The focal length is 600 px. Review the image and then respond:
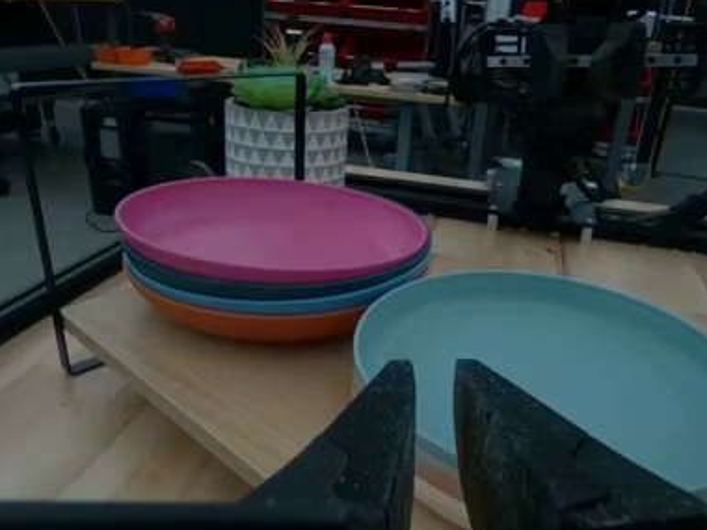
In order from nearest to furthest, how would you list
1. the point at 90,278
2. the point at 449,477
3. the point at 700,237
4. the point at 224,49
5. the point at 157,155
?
the point at 449,477
the point at 90,278
the point at 700,237
the point at 157,155
the point at 224,49

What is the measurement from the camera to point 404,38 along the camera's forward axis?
124.51 inches

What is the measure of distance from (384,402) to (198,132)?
2.532 metres

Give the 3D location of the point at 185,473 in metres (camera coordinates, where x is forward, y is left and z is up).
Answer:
(0.328, 0.091, -0.114)

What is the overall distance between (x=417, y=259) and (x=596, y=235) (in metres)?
0.380

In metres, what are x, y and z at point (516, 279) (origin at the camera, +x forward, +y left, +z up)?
(0.378, -0.104, -0.010)

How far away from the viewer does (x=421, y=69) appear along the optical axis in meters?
2.808

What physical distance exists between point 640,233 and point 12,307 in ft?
2.005

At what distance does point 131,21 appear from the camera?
10.231ft

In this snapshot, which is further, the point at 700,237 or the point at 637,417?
the point at 700,237

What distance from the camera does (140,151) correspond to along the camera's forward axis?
8.103 ft

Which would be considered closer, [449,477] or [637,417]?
[449,477]

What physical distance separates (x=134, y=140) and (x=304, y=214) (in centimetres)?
219.1

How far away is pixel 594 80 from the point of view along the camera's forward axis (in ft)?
1.582

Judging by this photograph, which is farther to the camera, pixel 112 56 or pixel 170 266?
pixel 112 56

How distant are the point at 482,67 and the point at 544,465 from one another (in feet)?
1.732

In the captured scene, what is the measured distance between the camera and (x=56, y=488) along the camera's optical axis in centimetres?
30.9

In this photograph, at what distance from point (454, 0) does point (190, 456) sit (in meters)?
2.282

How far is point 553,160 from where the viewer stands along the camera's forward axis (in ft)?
2.107

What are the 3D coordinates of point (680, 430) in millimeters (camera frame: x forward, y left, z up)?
(276, -156, -79)

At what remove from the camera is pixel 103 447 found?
340mm

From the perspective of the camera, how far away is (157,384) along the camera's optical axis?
0.325 metres

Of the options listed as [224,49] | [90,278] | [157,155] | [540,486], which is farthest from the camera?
[224,49]
